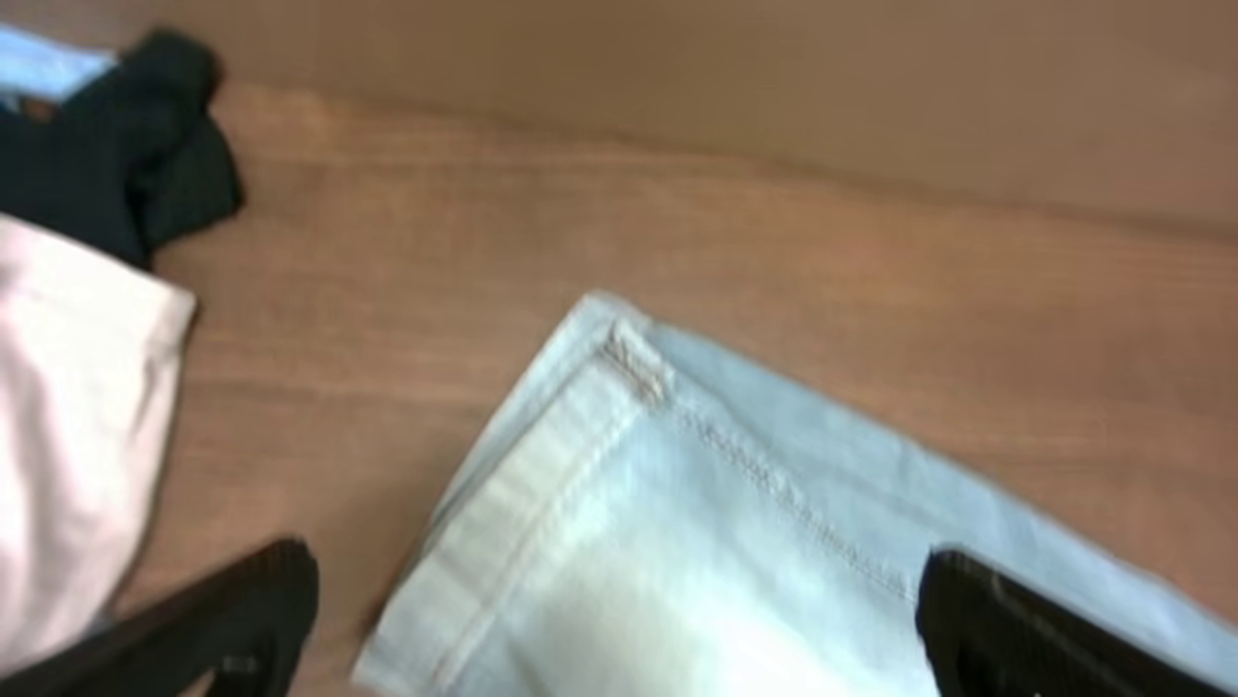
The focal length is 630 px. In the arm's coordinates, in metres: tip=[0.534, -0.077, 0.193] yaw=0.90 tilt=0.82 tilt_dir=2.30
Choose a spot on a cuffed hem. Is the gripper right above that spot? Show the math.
Cuffed hem: at (509, 512)
Where the gripper would land: (539, 577)
Gap right in the picture: about -0.015 m
Gap up in the picture: about 0.028 m
Picture right, in the arm's axes = (cos(yaw), sin(yaw)) = (cos(0.90), sin(0.90)) = (0.622, 0.783)
Picture up, in the arm's axes = (-sin(yaw), cos(yaw)) = (-0.783, 0.622)
Move = gap right * picture right + gap up * picture up = -0.015 * (0.622, 0.783) + 0.028 * (-0.783, 0.622) = (-0.031, 0.006) m
New position = tip + move = (0.534, -0.077) + (-0.031, 0.006) = (0.503, -0.071) m
Distance to move = sqrt((-0.031)^2 + 0.006^2) = 0.032 m
Lined up (within 0.02 m)? 0.032 >= 0.02, so no
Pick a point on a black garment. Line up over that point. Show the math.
Black garment: at (136, 144)
Where the gripper would land: (539, 577)
Gap right in the picture: about -0.197 m
Gap up in the picture: about 0.186 m
Picture right, in the arm's axes = (cos(yaw), sin(yaw)) = (cos(0.90), sin(0.90)) = (0.622, 0.783)
Picture up, in the arm's axes = (-sin(yaw), cos(yaw)) = (-0.783, 0.622)
Move = gap right * picture right + gap up * picture up = -0.197 * (0.622, 0.783) + 0.186 * (-0.783, 0.622) = (-0.268, -0.039) m
New position = tip + move = (0.534, -0.077) + (-0.268, -0.039) = (0.266, -0.116) m
Distance to move = sqrt((-0.268)^2 + (-0.039)^2) = 0.271 m
Lined up already (within 0.02 m)? 0.271 >= 0.02, so no
